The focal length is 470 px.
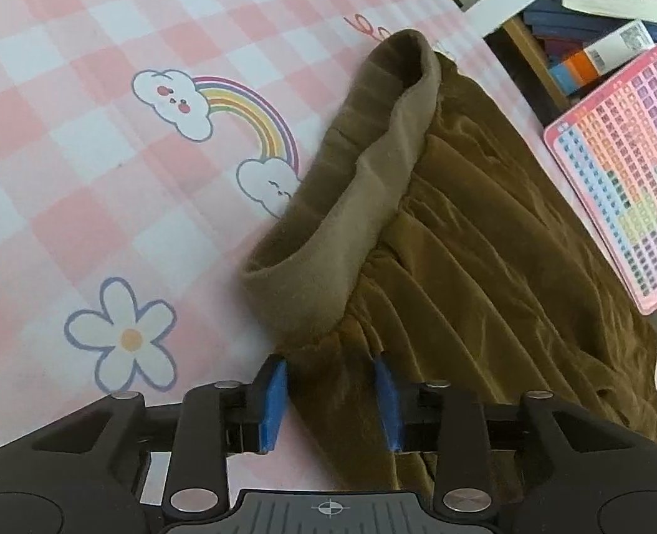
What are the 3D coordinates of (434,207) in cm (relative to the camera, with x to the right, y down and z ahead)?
(5.7, -3.2, 24.4)

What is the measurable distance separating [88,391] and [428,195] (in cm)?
18.9

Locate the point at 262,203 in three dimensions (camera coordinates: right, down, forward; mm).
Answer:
(-28, -27, 195)

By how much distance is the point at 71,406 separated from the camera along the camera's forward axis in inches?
4.74

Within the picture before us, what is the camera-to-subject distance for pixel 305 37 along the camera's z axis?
0.853ft

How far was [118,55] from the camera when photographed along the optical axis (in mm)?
171

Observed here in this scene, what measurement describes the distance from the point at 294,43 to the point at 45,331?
209 mm

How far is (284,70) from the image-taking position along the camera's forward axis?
0.236 metres

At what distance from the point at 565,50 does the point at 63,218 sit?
0.608 m

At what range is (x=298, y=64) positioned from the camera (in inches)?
9.66

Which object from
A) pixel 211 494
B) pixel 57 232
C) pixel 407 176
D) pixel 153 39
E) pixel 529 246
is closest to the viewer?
pixel 211 494

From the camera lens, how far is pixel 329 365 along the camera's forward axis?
6.19 inches

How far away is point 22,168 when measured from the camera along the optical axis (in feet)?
0.433

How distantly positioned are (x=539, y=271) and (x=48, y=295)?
0.278 metres

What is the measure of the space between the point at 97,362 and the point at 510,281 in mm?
221

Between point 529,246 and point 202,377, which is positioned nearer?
point 202,377

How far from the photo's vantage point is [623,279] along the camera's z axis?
0.535m

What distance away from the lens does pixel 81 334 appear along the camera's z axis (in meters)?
0.131

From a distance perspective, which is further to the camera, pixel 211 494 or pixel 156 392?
pixel 156 392

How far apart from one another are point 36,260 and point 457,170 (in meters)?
0.220

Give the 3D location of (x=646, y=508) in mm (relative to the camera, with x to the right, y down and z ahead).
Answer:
(47, 36, 50)

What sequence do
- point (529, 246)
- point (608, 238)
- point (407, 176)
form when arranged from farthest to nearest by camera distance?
point (608, 238) > point (529, 246) > point (407, 176)

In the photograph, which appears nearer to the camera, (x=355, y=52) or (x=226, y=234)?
(x=226, y=234)
